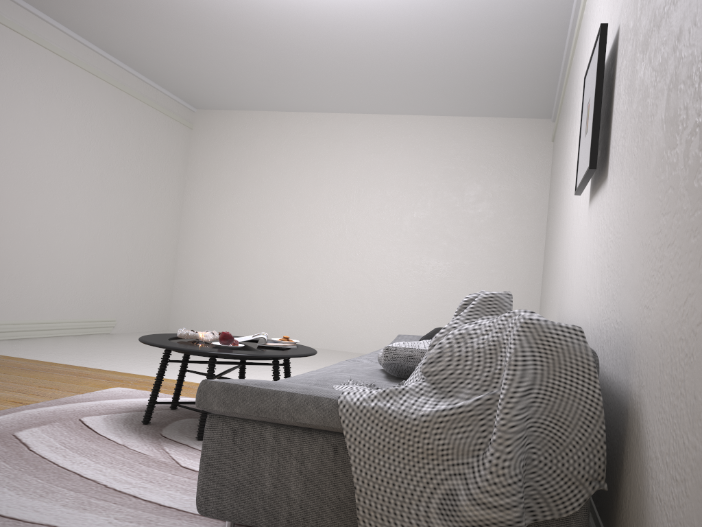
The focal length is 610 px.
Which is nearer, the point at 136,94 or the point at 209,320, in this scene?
the point at 136,94

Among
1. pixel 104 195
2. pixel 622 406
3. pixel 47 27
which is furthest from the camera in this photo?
pixel 104 195

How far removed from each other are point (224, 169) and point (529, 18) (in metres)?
5.01

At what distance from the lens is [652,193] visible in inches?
58.1

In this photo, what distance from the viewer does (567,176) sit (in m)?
4.56

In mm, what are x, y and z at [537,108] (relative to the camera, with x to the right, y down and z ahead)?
(1966, -1879, 7349)

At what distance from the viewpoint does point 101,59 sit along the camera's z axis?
6.87m

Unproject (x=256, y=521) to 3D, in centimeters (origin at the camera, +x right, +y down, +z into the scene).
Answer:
(-33, 72, 169)

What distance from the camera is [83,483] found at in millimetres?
2169

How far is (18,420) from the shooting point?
2.94 m

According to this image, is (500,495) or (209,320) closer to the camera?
(500,495)

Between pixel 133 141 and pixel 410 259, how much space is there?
380cm

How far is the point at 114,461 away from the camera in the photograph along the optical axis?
2.45m

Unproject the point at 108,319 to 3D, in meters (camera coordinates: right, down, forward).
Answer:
(-3.23, 0.67, 7.35)

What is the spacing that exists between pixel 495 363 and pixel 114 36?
625 cm

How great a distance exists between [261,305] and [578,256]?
5863 millimetres

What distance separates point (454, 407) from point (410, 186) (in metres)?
6.64

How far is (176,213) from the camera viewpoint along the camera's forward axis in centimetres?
862

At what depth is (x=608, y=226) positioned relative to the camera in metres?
2.18

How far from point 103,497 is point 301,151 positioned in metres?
6.78

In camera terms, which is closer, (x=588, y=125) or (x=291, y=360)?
(x=588, y=125)

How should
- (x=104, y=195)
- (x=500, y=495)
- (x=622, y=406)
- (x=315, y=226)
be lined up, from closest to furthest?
(x=500, y=495) → (x=622, y=406) → (x=104, y=195) → (x=315, y=226)

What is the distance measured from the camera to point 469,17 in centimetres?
517
